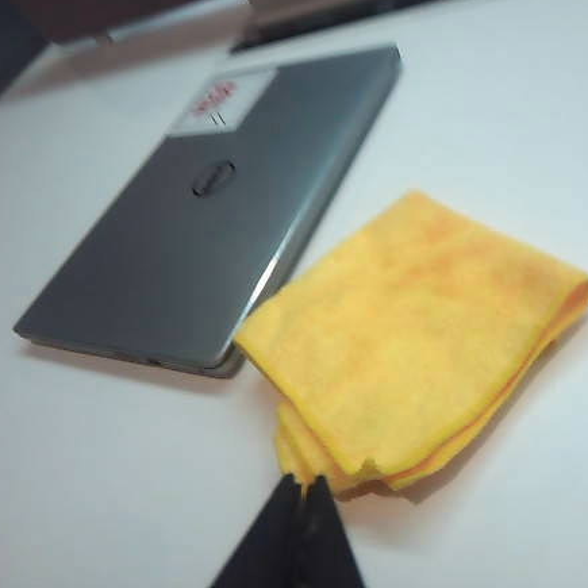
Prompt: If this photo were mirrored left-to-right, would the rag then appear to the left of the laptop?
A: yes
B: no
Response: A

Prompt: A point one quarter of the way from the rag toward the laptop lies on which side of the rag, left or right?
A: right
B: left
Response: B

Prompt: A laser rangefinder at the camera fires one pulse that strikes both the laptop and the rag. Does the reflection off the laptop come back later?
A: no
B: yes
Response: B

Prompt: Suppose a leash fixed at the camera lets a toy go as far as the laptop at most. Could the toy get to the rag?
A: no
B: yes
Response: B

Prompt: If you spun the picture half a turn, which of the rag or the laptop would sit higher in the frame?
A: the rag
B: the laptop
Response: A

